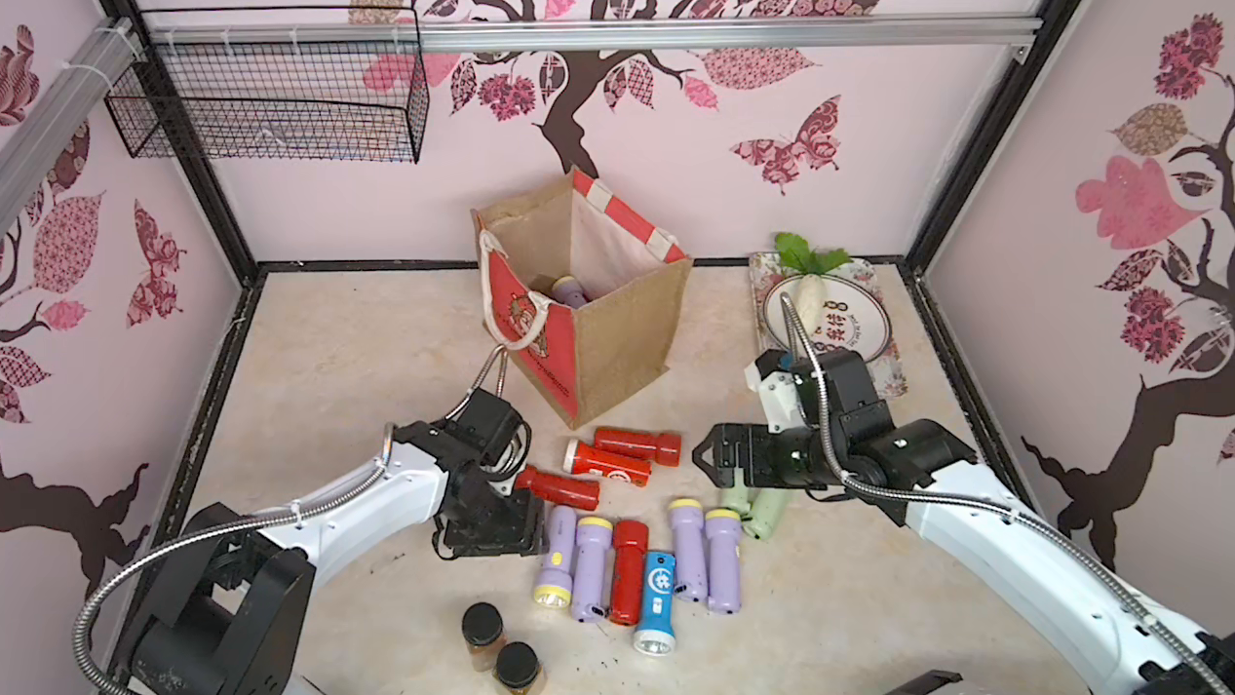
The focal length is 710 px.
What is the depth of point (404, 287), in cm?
120.7
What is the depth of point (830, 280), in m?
1.19
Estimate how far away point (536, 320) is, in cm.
89.9
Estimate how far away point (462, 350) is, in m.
1.13
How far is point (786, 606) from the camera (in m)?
0.86
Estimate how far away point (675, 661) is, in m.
0.82
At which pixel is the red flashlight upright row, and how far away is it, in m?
(631, 539), 0.886 m
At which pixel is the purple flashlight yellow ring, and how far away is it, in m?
(593, 533), 0.884 m
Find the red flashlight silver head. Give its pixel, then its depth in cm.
(580, 458), 94.8 cm
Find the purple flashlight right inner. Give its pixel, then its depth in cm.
(689, 548), 87.7 cm
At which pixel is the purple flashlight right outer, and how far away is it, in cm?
(725, 526), 89.0 cm
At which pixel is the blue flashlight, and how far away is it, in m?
(658, 633), 0.806 m
